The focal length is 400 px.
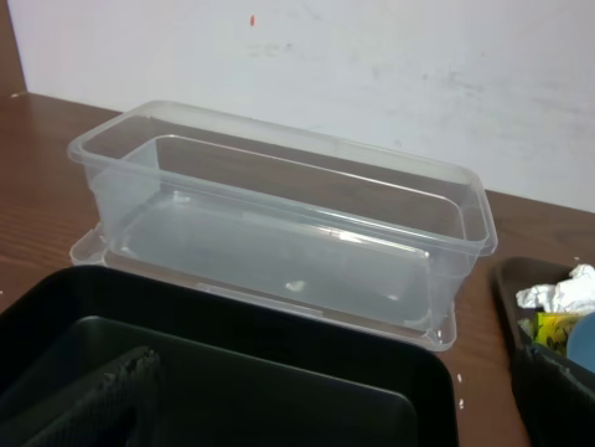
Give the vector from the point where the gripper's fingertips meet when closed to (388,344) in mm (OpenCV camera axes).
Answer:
(53, 46, 168)

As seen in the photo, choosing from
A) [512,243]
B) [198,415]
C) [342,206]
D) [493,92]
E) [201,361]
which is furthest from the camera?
[493,92]

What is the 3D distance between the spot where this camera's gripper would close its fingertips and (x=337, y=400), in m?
0.19

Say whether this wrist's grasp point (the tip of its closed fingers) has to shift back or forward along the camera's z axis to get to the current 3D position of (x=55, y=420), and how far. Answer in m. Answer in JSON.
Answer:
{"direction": "back", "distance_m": 0.028}

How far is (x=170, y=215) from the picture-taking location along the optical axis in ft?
1.07

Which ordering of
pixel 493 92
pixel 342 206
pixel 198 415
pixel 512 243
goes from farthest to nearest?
pixel 493 92
pixel 512 243
pixel 342 206
pixel 198 415

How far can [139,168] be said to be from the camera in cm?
30.1

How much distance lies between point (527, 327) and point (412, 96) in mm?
345

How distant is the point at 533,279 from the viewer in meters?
0.40

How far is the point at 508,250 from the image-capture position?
0.45 metres

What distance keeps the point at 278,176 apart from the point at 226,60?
259 mm

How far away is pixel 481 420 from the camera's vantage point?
0.27 meters

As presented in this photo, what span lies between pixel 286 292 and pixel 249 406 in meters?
0.10

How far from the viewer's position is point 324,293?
1.080 ft

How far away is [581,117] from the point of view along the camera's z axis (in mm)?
512

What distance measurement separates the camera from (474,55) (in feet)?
1.65

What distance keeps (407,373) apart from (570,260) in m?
0.32

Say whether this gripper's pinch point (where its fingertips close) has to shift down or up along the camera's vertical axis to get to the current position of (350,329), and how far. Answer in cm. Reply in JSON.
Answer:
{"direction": "down", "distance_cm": 3.7}

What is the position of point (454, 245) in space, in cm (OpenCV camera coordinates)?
(10.6, 1.5, 26.3)

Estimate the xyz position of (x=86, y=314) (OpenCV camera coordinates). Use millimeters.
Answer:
(-150, 65, 301)

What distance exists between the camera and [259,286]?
1.118 feet

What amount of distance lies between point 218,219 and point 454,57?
394 millimetres

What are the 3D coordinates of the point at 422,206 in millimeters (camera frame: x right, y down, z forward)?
(121, -16, 380)

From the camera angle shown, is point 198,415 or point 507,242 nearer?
point 198,415

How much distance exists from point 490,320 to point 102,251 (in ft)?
1.14

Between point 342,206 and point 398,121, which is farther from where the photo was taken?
point 398,121

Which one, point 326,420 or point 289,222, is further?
point 289,222
